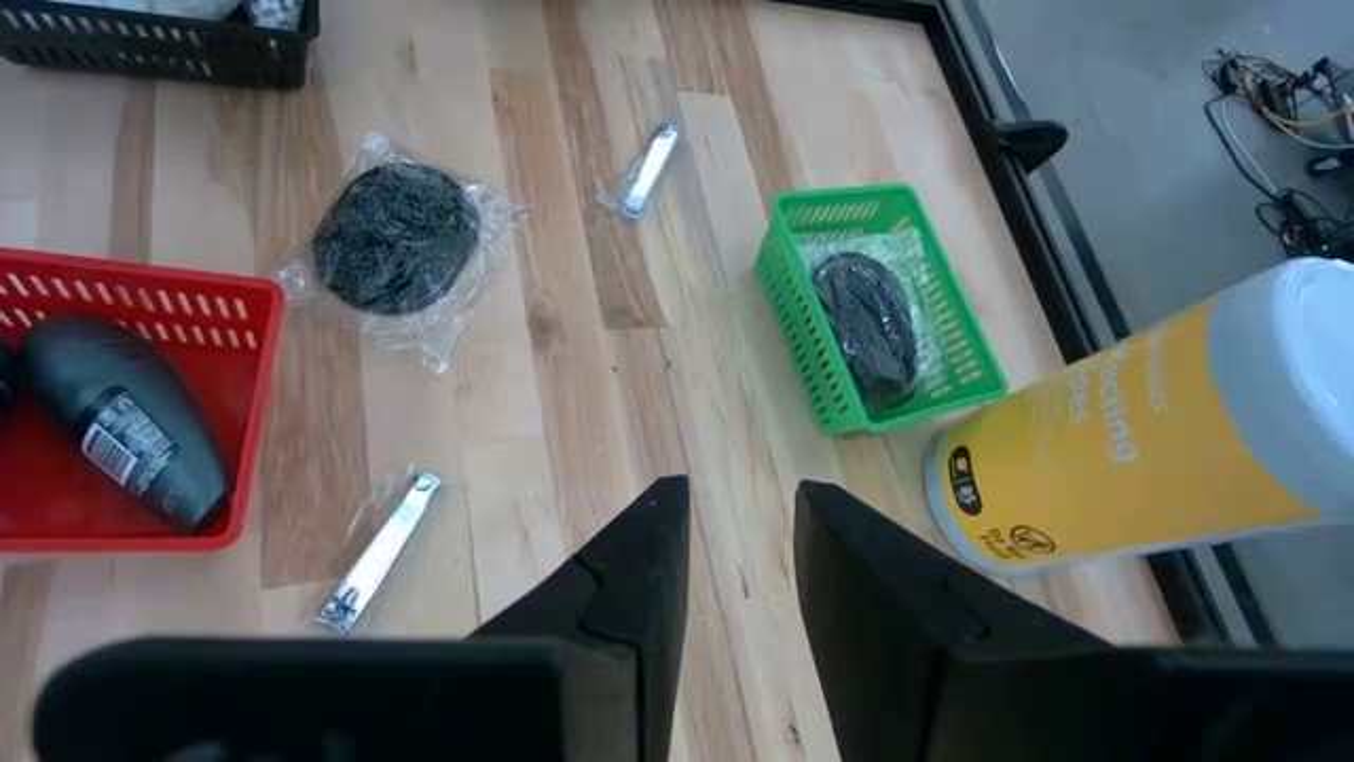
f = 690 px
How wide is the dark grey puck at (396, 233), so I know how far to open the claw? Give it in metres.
0.074 metres
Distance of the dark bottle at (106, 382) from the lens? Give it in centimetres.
26.3 centimetres
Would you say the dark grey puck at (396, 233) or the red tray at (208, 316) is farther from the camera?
the dark grey puck
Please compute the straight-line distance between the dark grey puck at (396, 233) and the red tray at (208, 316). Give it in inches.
4.1 inches
